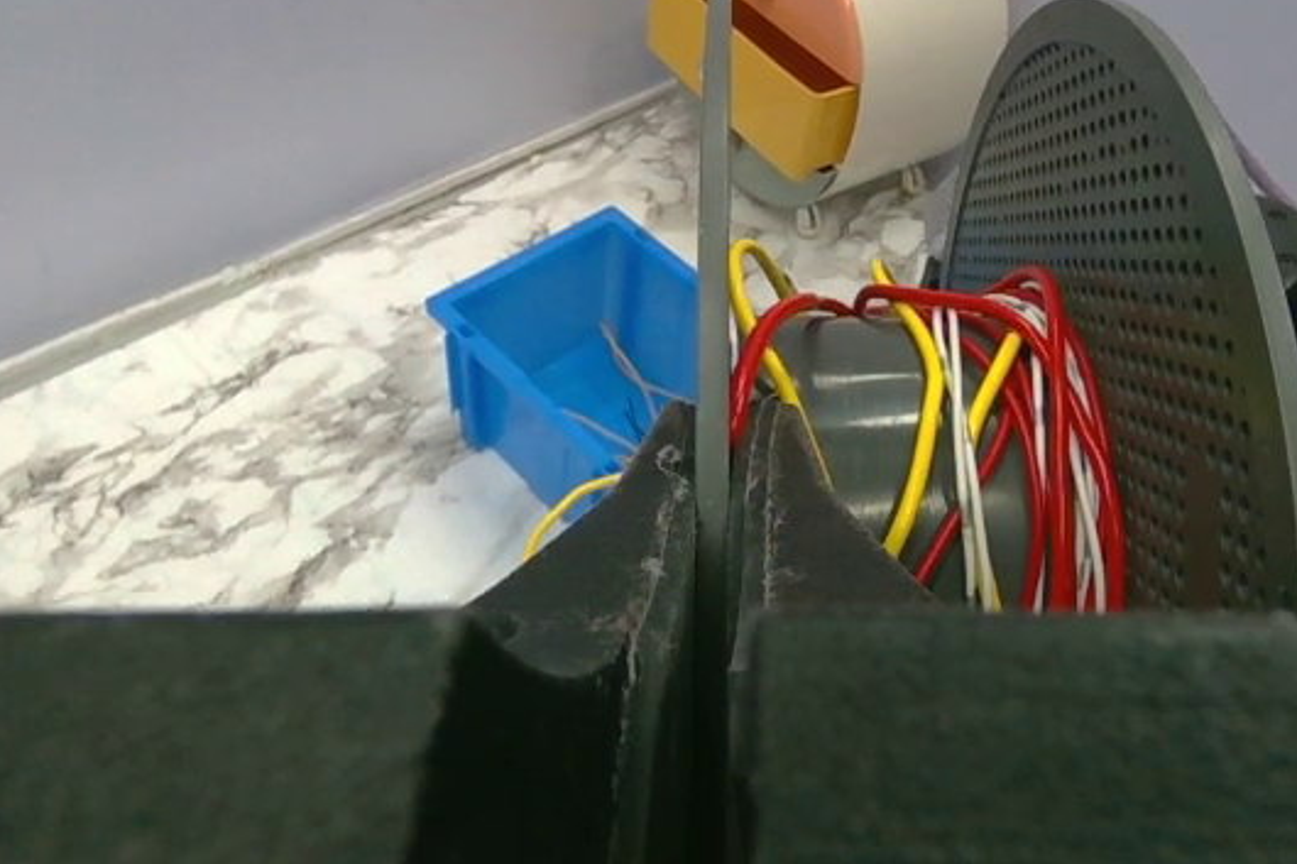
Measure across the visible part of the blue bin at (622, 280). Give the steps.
Actual size: about 14.4 cm
Edge pixels: (526, 251), (621, 436)
Size in pixels = sqrt((621 - 526)^2 + (436 - 251)^2) = 208 px
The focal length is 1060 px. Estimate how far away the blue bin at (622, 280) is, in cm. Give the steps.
Distance = focal length * actual size / size in pixels = 1060 * 14.4 / 208 = 73.4 cm
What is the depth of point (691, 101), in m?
1.040
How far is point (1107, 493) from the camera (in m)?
0.150
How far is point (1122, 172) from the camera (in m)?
0.157
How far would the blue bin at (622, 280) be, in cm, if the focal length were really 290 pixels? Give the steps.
Distance = focal length * actual size / size in pixels = 290 * 14.4 / 208 = 20.1 cm
